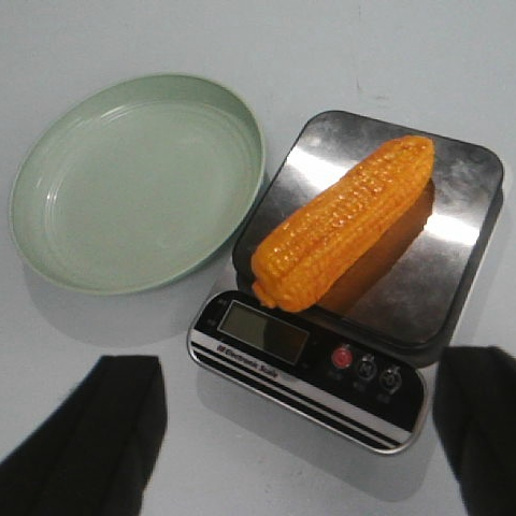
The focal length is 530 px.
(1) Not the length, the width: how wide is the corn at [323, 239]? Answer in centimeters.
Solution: 4.1 cm
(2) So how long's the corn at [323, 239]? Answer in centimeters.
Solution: 13.6 cm
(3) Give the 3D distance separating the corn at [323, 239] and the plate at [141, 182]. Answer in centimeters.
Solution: 19.5 cm
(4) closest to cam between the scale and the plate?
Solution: The scale
